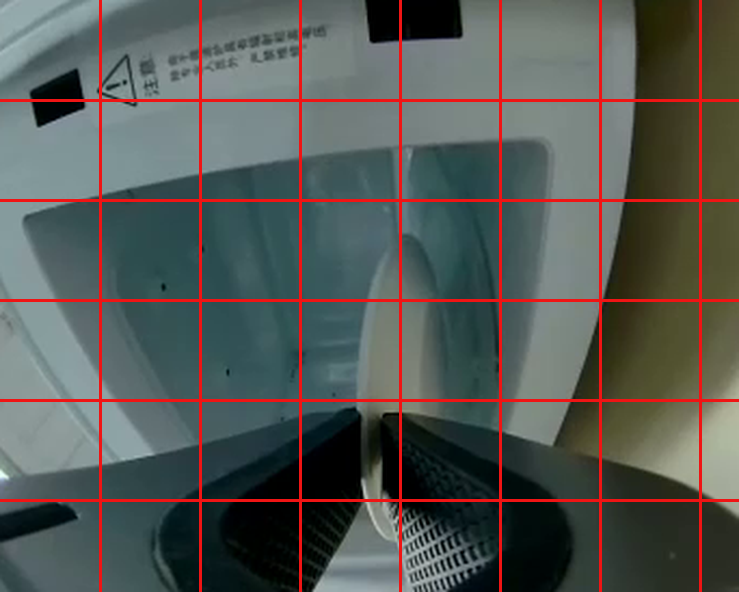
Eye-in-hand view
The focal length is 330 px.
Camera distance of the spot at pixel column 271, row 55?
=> 2.6 inches.
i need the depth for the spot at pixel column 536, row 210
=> 3.9 inches.
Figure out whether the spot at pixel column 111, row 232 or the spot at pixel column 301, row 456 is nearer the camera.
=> The spot at pixel column 301, row 456.
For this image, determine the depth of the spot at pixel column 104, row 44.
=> 2.3 inches.
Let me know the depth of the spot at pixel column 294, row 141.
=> 3.1 inches.
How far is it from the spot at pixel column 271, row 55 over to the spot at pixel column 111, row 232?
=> 4.8 inches.
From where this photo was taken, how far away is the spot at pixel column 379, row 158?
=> 12.7 inches.
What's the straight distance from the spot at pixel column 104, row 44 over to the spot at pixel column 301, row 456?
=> 4.8 inches.
